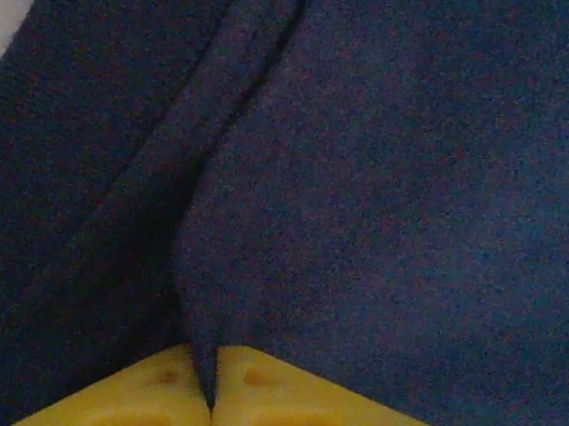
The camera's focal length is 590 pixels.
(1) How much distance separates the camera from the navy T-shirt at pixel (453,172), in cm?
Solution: 10.2cm
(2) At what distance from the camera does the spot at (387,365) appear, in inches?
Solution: 4.4in
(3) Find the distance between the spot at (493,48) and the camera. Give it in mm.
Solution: 96mm
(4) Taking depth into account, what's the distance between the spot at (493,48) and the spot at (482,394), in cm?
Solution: 6.8cm
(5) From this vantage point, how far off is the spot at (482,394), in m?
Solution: 0.124m
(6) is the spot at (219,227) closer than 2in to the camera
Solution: no
